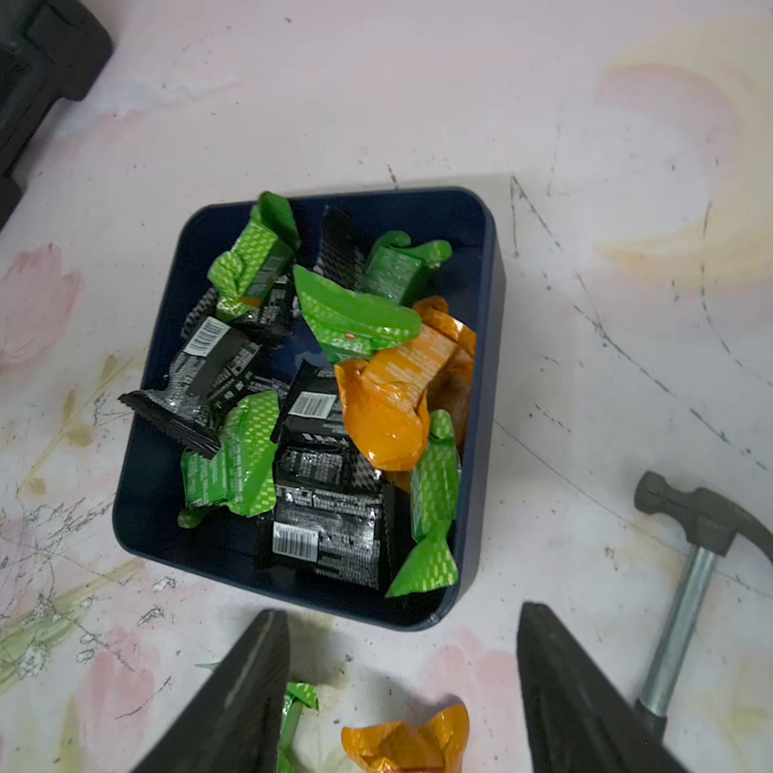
If a detector's box for the hammer at pixel x=710, y=516 landed squarely on the green packet at pixel x=359, y=323, is the box displaced to the right or left of where it belongs? left
To drag a selection box from the center of the orange cookie packet at pixel x=398, y=752 to the center of the hammer at pixel x=710, y=516 in top-origin pixel coordinates, would the y displacement be positive or negative? negative
Plotting raw top-origin pixel (x, y) centers on a standard y-up chart, which point sits nearer the chart's bottom, the orange cookie packet at pixel x=398, y=752 or the hammer at pixel x=710, y=516? the hammer
Suppose this picture is shown in a mirrored, selfie-style preview. Does the green packet at pixel x=359, y=323 appear on the right or left side of the hammer at pixel x=710, y=516? right
